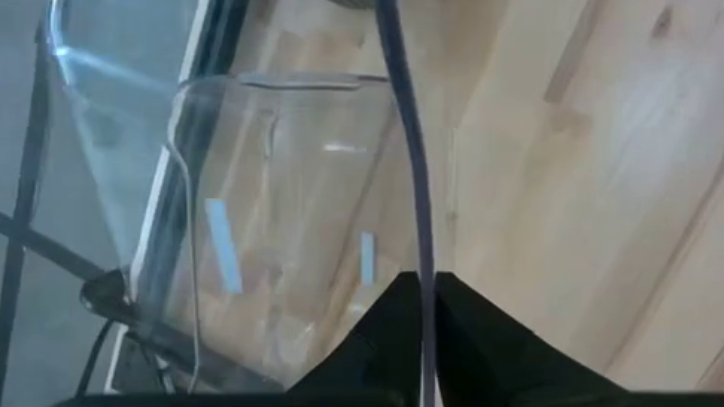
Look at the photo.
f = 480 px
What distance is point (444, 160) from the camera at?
0.356 m
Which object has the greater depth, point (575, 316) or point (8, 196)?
point (8, 196)
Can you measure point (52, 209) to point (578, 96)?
1.771 m
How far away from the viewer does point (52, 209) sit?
1.641 m
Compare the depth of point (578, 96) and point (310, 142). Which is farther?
point (310, 142)
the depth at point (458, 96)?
0.345 m
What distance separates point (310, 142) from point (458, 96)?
0.120 m
